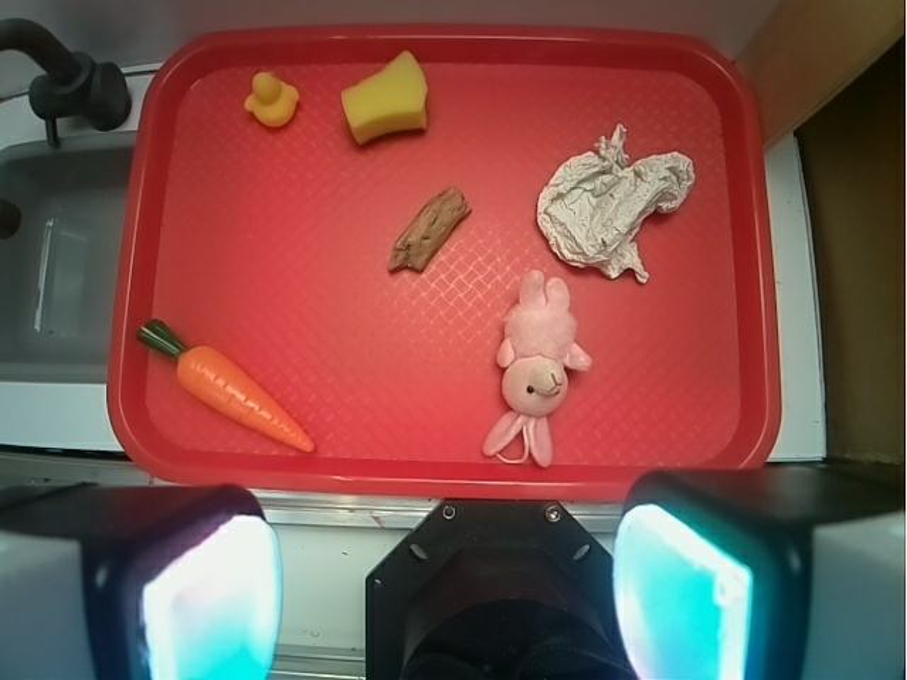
Prompt: What would a ruler say the carrot is, lengthwise? Measure in cm. Return JSON.
Response: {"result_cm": 12.3}

Prompt: Depth to the carrot, please. Measure in cm. Return JSON.
Response: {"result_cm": 26.7}

Prompt: Width of the carrot please. Measure in cm. Return JSON.
Response: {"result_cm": 2.7}

